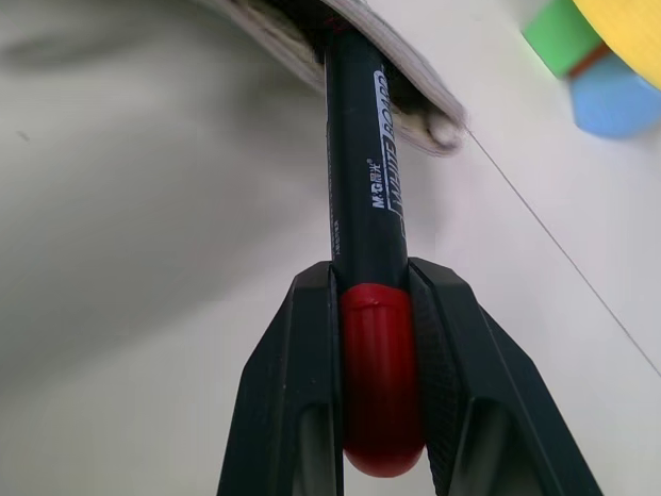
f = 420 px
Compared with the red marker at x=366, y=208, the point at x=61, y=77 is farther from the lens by 7.4 cm.
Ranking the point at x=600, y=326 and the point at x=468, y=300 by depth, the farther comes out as the point at x=600, y=326.
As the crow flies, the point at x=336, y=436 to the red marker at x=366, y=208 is 5.2 cm.
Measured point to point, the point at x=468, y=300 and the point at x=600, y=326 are 25.4 cm apart.
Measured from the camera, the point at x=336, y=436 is 6.0 cm away.
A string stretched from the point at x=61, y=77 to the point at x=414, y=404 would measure 18.7 cm.
